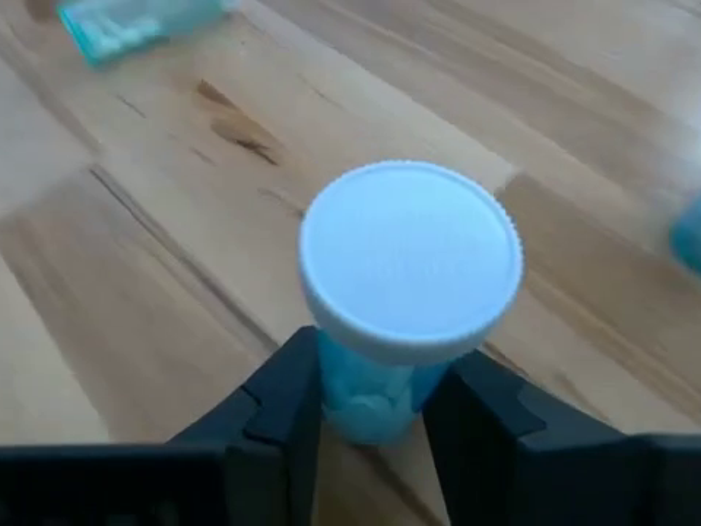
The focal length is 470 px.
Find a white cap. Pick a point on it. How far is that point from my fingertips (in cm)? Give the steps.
Where the fingertips would meet: pixel (373, 345), depth: about 10.9 cm
White cap: pixel (411, 250), depth: about 5.5 cm
Ahead = object depth - fingertip depth = 5.5 - 10.9 = -5.4 cm
Right of the fingertips: about -0.1 cm
Down from the fingertips: about -2.0 cm
Straight-line distance = sqrt(ahead^2 + right^2 + down^2) = sqrt((-5.4)^2 + (-0.1)^2 + (-2.0)^2) = 5.8 cm
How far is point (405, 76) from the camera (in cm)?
16.7
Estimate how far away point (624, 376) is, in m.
0.11
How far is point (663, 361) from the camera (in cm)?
11.2
